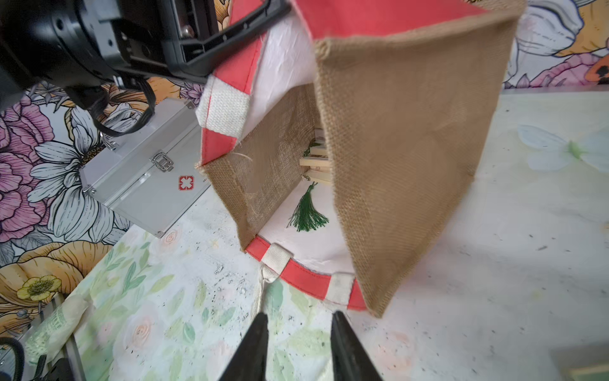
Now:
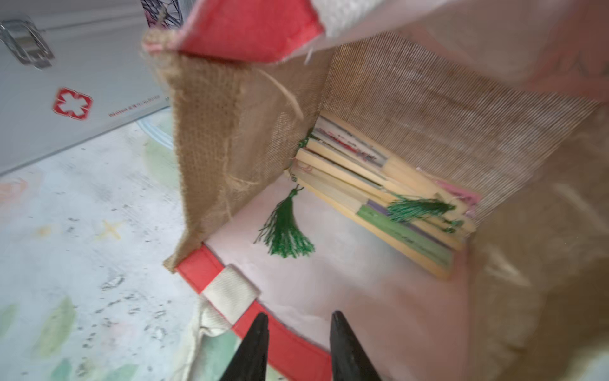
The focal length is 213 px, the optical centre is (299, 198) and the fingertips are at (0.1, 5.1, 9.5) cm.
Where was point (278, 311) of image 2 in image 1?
[305, 263]
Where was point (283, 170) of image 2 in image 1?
[301, 176]
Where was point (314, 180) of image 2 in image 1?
[324, 175]
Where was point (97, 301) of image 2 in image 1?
[214, 280]
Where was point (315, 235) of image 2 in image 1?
[327, 211]
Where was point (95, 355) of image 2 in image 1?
[217, 304]
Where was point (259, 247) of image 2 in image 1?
[290, 229]
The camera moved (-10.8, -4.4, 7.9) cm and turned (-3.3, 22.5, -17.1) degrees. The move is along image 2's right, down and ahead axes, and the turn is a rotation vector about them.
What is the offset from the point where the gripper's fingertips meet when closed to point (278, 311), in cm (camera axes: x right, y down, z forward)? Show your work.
Same point in image 1: (305, 263)
Lens distortion: small
Corrected for the turn = (305, 263) rotated by (3.3, -22.5, 17.1) degrees = (200, 241)
Disparity in x = 200 - 278 = -78 px
Pixels from centre = 200 - 299 = -99 px
Depth = (focal length × move right - pixels from centre × move ahead) / disparity = (213 × (-10.8) - (-99) × 7.9) / (-78) = (-2300.4 - (-782.1)) / (-78) = -1518.3 / (-78) = 19.5 cm
Right of the camera ≈ -1.9 cm
Down from the camera ≈ 9.7 cm
Offset = (right, down, depth) - fingertips = (-1.9, 9.7, 19.5) - (0.1, 5.1, 9.5) = (-2.0, 4.6, 10.0) cm
Between the fingers? no
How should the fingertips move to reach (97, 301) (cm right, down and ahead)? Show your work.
Same point in image 1: (214, 280)
Lens distortion: small
Corrected for the turn = (214, 280) rotated by (3.3, -22.5, 17.1) degrees = (68, 238)
Disparity in y = 238 - 301 = -63 px
Pixels from centre = 238 - 198 = 40 px
Depth = (focal length × move down - pixels from centre × move ahead) / disparity = (213 × (-4.4) - 40 × 7.9) / (-63) = (-937.2 - 316) / (-63) = -1253.2 / (-63) = 19.9 cm
Right of the camera ≈ -18.9 cm
Down from the camera ≈ 8.9 cm
Offset = (right, down, depth) - fingertips = (-18.9, 8.9, 19.9) - (0.1, 5.1, 9.5) = (-19.0, 3.8, 10.4) cm
Between the fingers? no
